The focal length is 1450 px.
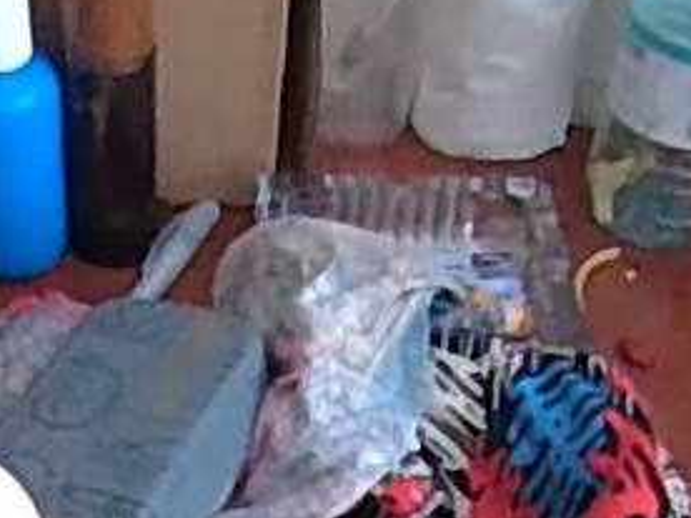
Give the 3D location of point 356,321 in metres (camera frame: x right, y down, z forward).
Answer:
(0.004, 0.020, 0.473)

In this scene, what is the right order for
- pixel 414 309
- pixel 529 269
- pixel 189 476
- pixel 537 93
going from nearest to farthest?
pixel 189 476, pixel 414 309, pixel 529 269, pixel 537 93

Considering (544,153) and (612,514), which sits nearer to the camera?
(612,514)

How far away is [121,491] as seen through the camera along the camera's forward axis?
41.4cm

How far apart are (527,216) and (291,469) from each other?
0.581ft

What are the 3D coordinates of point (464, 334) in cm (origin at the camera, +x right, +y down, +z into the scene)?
(4.1, 2.6, 49.7)

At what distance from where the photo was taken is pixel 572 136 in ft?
2.204

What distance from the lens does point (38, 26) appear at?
1.721 feet

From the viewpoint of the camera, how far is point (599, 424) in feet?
1.510

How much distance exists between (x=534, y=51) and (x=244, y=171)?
0.132m

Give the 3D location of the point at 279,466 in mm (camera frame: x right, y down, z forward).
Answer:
(-22, 67, 468)

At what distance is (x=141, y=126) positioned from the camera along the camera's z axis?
560 mm

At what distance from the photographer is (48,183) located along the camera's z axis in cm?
56.2

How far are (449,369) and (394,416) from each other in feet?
0.089

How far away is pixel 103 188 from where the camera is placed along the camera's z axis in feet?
1.888

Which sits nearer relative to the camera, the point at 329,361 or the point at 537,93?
the point at 329,361

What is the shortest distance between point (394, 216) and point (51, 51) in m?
0.155

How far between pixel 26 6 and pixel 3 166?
6.2cm

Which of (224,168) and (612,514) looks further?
(224,168)

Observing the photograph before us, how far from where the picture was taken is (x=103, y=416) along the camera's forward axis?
44.5 centimetres

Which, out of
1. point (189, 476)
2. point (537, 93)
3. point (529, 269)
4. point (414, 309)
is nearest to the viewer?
point (189, 476)

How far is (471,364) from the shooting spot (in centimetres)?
48.6

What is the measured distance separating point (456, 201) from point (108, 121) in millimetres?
146
